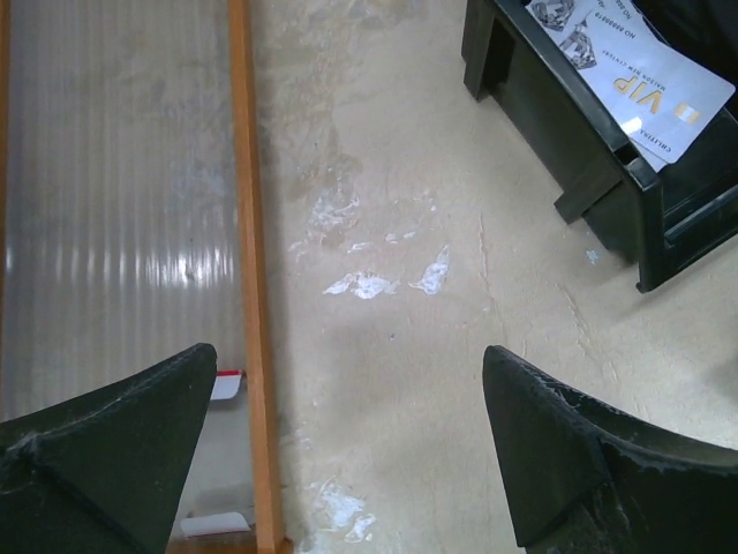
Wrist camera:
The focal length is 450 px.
Operator: what is distance of the spot at pixel (162, 321) to the camera
Answer in mm. A rough figure will do. Answer in JSON.
Robot: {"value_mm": 267}
Operator: Estimate the camera's range to the spot at pixel (20, 306). Answer in mm. A rough figure will do. Answer in JSON.
Robot: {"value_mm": 279}
Operator: Check whether the spot at pixel (39, 431) lies at a greater depth than the spot at pixel (264, 73). Answer in JSON.
Robot: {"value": false}
Operator: How far would I have to move to get from the spot at pixel (617, 493) to the spot at pixel (59, 37) in a straight line (mm)? A rough figure will do. Answer in JSON.
Robot: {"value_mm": 403}
Operator: How far is the spot at pixel (264, 73) away from the spot at pixel (165, 387) (mm)? A rough figure will do. Answer in JSON.
Robot: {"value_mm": 238}
Operator: Would the spot at pixel (617, 493) be more than 40 mm from the camera in this shot? Answer in JSON.
Robot: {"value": true}
Operator: What's the distance from my viewpoint to the spot at pixel (165, 387) (mm)? A rough figure will do. Answer in JSON.
Robot: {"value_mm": 111}
